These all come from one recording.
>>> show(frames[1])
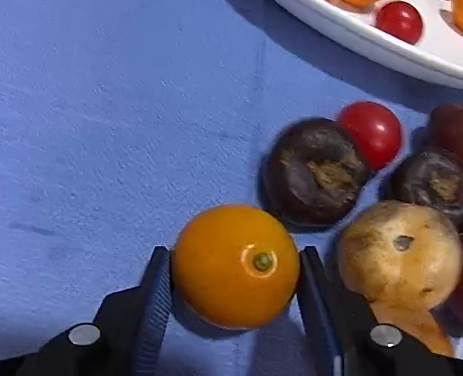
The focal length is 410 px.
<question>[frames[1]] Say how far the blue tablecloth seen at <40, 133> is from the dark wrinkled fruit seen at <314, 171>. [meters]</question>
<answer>0.110m.</answer>
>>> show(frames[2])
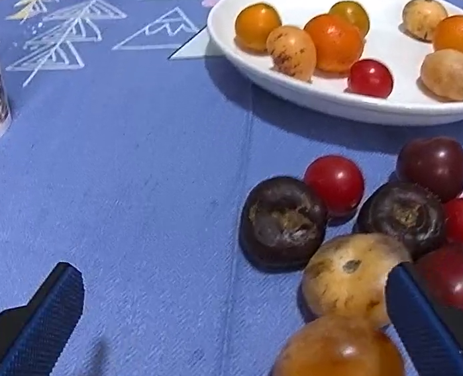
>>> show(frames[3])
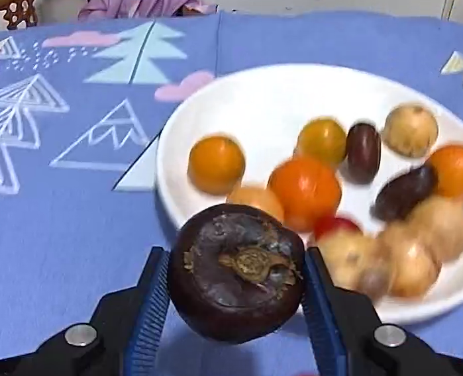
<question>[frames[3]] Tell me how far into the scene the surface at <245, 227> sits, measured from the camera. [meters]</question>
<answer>0.116m.</answer>
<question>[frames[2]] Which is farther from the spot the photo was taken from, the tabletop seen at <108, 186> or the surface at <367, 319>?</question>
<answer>The tabletop seen at <108, 186>.</answer>
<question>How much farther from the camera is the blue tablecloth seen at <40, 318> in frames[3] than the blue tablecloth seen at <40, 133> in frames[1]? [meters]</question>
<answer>0.055m.</answer>
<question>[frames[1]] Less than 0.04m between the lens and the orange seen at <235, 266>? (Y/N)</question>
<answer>N.</answer>
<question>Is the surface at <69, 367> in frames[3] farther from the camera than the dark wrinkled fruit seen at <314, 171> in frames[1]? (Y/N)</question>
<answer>N.</answer>
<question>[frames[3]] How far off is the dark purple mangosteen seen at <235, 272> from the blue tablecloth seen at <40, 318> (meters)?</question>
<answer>0.159m.</answer>
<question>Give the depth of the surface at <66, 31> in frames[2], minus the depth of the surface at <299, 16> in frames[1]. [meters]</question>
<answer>0.176m.</answer>
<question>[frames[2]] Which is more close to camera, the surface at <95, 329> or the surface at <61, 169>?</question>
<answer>The surface at <95, 329>.</answer>
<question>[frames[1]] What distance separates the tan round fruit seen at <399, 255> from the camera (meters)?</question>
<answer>0.124m.</answer>
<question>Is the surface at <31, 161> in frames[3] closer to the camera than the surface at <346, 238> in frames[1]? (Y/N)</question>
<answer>N.</answer>
